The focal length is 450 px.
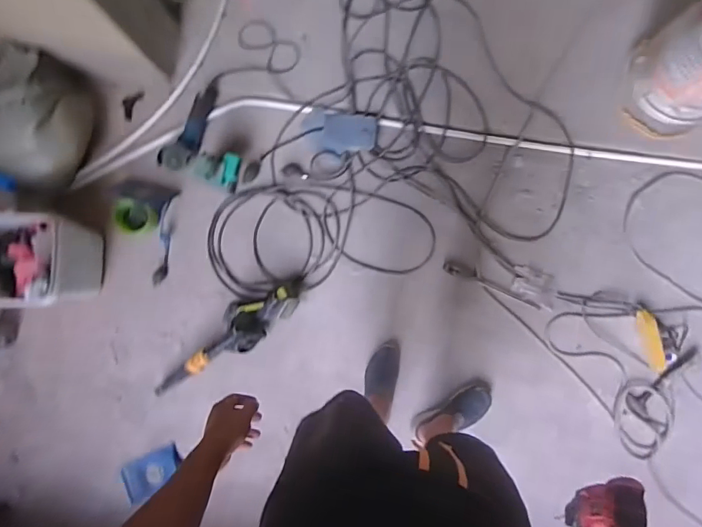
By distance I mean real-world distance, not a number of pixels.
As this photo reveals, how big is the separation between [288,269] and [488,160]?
29.75 inches

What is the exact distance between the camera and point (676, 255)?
1.409 meters

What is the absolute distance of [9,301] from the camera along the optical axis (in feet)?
5.314

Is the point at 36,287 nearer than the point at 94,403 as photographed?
Yes

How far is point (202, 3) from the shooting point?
1.504 m

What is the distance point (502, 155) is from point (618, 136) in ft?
1.320

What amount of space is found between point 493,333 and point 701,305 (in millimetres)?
633

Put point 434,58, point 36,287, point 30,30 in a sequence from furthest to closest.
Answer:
point 434,58 > point 36,287 > point 30,30

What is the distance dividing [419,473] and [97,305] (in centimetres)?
133.2

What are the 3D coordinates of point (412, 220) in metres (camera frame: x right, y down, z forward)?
(0.205, -0.141, 1.492)

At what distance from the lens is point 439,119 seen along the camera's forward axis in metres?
1.498

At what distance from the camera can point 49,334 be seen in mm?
1571

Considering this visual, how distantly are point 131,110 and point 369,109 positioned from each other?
0.823 meters

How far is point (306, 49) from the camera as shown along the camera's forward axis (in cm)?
152.6

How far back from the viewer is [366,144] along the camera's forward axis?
59.35 inches

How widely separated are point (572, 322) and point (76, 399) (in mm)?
1722

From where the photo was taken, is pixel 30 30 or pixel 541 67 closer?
pixel 30 30

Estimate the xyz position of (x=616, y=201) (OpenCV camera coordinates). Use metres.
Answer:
(0.853, -0.198, 1.441)

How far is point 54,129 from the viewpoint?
146.0cm

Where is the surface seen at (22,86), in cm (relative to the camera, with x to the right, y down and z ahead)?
(-101.3, -54.4, 141.7)

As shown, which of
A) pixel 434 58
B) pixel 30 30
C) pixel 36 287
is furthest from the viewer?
pixel 434 58

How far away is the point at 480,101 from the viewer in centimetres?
148.7

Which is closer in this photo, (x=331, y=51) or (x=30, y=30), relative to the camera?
(x=30, y=30)
